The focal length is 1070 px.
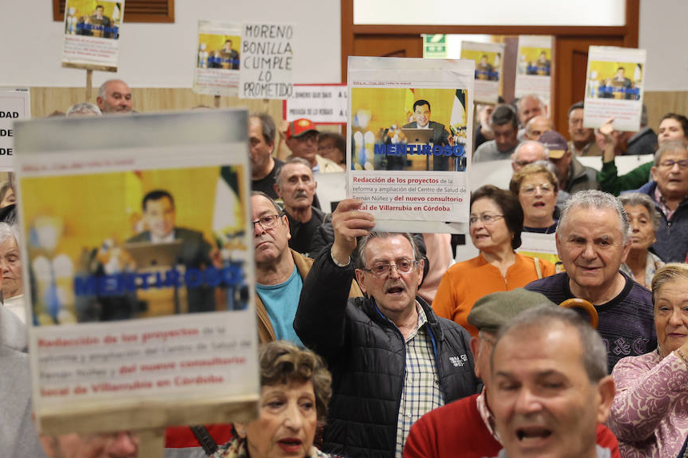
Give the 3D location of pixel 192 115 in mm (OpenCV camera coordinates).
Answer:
(-221, -166, 1587)

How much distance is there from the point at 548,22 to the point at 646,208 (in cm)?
687

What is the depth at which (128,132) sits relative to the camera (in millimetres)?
1596

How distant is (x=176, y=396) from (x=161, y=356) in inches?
2.5

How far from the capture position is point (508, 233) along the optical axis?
4.60 metres

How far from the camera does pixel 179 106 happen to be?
1067cm

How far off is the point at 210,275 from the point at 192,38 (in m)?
9.69

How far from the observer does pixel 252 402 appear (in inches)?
63.0

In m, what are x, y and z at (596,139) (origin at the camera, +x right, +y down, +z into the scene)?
(2.04, -0.72, 8.58)

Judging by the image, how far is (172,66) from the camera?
432 inches

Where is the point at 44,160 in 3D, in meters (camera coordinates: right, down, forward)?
(-0.43, -0.10, 1.58)

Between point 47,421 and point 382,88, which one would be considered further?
point 382,88

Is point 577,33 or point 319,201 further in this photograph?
point 577,33

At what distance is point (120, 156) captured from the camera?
5.21ft

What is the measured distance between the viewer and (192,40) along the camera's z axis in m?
11.0

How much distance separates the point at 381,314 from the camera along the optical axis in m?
3.39

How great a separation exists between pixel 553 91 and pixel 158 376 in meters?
10.3

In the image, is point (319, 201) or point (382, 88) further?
point (319, 201)

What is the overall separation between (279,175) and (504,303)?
3.09 metres

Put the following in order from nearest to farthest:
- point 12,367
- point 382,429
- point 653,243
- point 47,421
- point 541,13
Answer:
point 47,421, point 12,367, point 382,429, point 653,243, point 541,13

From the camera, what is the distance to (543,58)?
9611 millimetres

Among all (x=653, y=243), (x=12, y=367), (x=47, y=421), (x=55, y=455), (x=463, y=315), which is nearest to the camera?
(x=47, y=421)

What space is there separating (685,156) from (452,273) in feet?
5.89
